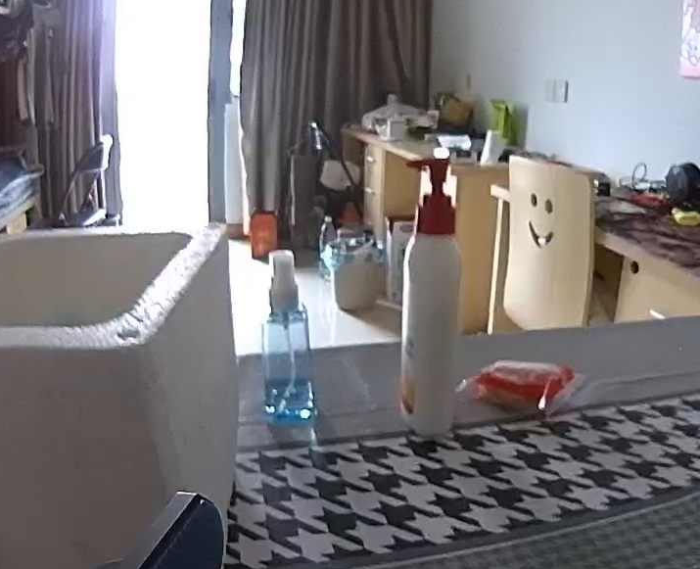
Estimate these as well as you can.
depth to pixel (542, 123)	237.0cm
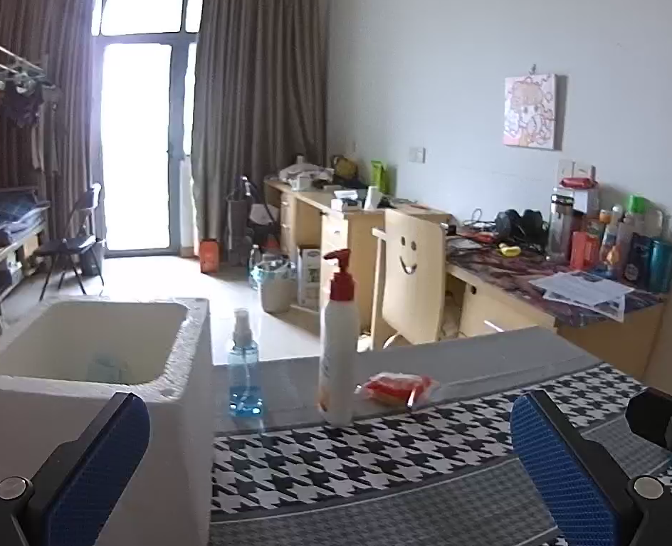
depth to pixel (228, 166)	361.5cm
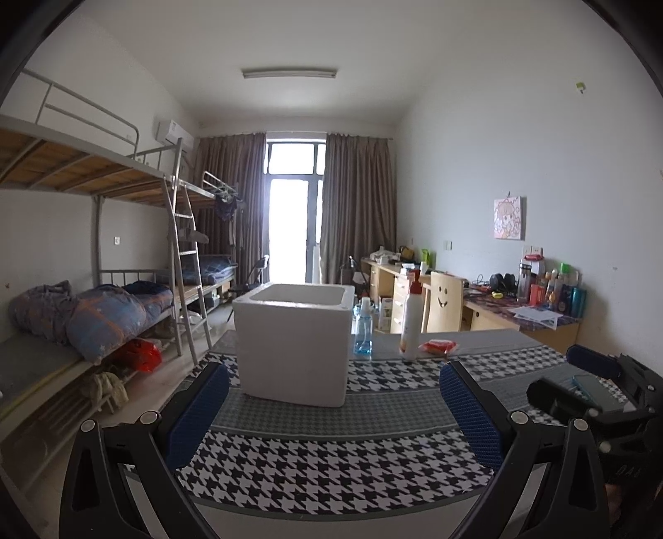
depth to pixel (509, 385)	38.9cm
